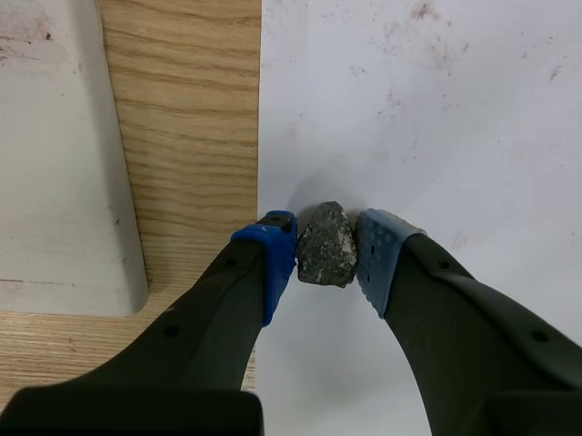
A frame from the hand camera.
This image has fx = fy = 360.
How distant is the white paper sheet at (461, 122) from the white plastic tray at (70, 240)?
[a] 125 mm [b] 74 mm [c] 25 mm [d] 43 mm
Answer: a
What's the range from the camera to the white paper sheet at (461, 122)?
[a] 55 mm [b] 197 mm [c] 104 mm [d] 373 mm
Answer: c
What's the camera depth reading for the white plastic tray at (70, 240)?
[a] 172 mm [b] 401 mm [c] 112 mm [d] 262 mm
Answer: c
